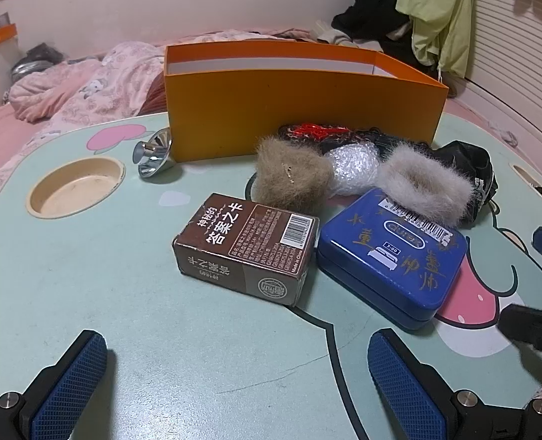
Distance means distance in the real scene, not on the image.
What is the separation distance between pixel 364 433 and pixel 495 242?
0.529 feet

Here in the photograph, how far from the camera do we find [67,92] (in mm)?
697

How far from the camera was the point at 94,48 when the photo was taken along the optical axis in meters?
1.080

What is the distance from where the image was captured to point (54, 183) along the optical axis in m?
0.199

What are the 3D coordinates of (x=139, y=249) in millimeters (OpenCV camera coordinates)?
(-66, 14, 146)

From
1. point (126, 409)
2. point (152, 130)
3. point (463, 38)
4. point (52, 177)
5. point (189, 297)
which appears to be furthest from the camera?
point (463, 38)

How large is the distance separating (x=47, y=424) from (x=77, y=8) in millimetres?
1520

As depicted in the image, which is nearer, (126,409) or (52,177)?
(126,409)

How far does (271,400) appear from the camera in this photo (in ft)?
0.311

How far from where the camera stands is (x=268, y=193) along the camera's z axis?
0.493ft

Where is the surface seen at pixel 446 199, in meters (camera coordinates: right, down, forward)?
(0.088, -0.011, 0.138)

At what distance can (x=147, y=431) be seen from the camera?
8.0cm

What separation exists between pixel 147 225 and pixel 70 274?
0.164 feet

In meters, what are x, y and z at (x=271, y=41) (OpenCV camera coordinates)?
(0.005, -0.185, 0.282)

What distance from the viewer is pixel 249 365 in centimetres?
10.5

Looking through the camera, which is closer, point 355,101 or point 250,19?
point 355,101

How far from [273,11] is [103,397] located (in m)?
1.497

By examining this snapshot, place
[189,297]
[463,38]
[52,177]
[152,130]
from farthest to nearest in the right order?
[463,38], [152,130], [52,177], [189,297]

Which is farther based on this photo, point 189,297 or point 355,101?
point 355,101

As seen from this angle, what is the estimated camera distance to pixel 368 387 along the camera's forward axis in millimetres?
99

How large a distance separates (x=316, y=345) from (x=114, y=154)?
0.207 metres

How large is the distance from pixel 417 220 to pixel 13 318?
0.677ft

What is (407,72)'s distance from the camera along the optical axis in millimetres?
274
